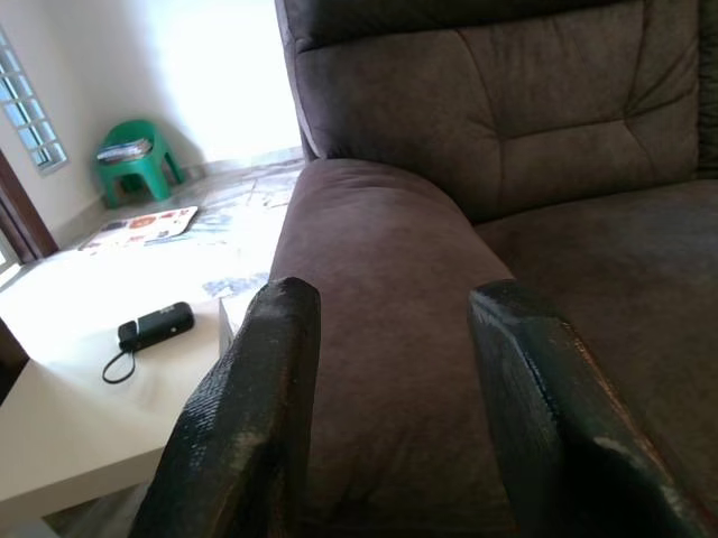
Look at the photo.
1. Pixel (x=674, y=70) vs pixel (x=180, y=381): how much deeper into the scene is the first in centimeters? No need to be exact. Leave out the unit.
11
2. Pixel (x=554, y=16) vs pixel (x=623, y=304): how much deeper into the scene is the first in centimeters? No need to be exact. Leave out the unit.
25
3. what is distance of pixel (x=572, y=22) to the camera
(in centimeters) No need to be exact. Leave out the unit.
74
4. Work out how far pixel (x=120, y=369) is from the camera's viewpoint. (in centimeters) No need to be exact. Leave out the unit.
70
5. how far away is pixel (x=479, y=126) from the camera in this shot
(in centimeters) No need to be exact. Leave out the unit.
72
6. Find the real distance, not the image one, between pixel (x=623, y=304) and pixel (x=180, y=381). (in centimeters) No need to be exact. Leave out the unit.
59
